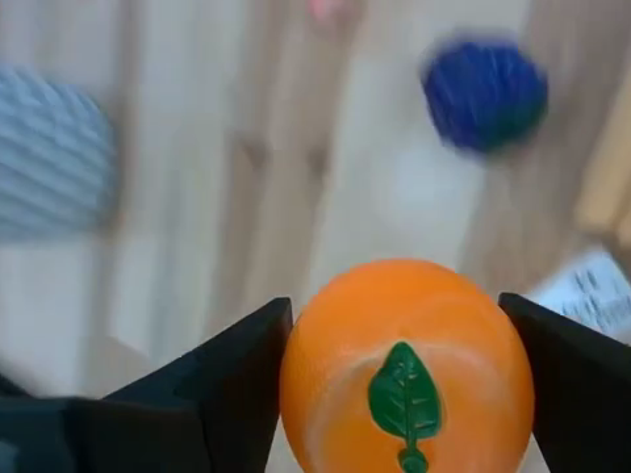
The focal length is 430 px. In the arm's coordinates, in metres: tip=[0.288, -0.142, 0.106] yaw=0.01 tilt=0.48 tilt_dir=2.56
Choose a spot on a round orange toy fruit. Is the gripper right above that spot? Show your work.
Round orange toy fruit: at (409, 375)
Going straight down, the gripper lands at: (393, 315)
Error right in the image ≈ 0.014 m
Error up in the image ≈ 0.000 m
Image right, in the arm's axes = (cos(yaw), sin(yaw)) = (cos(0.01), sin(0.01)) = (1.000, 0.010)
Image up, in the arm's axes = (-sin(yaw), cos(yaw)) = (-0.010, 1.000)
Move = error right × image right + error up × image up = 0.014 × (1.000, 0.010) + 0.000 × (-0.010, 1.000) = (0.014, 0.000) m
New position = tip + move = (0.288, -0.142) + (0.014, 0.000) = (0.302, -0.142) m
Length of the move = √(0.014² + 0.000²) = 0.014 m
Lined up (within 0.02 m)? 0.014 < 0.02, so yes
